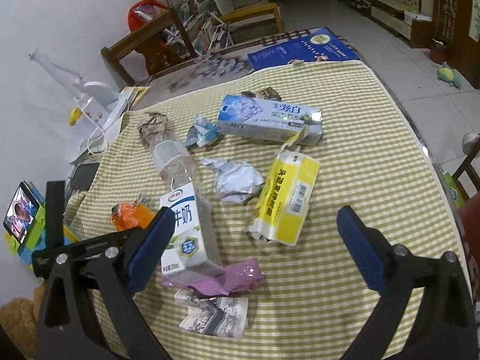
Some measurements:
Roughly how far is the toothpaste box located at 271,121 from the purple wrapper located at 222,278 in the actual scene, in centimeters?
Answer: 20.4 centimeters
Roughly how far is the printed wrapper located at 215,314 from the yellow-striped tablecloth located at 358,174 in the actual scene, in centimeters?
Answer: 25.2 centimeters
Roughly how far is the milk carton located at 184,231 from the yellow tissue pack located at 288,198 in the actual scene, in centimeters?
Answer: 12.4 centimeters
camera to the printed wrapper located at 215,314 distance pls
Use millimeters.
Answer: 167 millimeters
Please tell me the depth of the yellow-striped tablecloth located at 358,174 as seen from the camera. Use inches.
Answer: 10.2 inches
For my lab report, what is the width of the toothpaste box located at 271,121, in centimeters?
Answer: 5.8 centimeters
